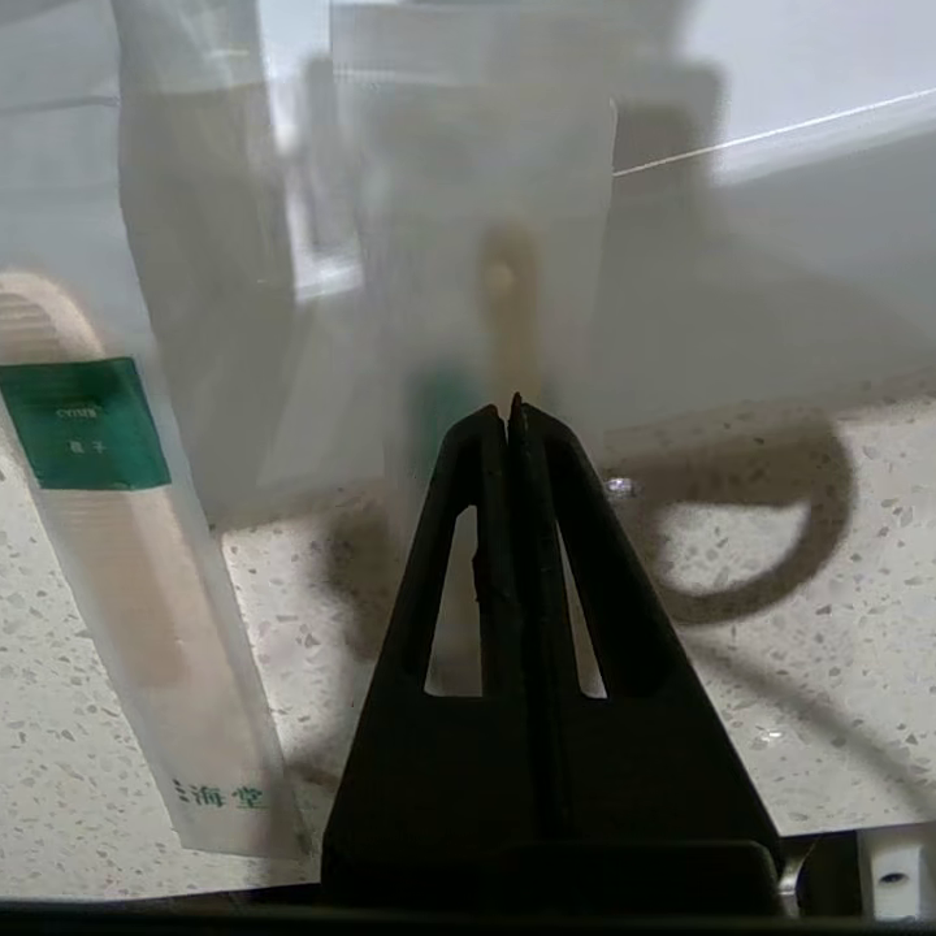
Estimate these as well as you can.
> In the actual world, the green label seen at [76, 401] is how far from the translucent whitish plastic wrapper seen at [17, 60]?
6.0 centimetres
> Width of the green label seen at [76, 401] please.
2.8 centimetres
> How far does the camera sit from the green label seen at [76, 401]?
16.0 centimetres
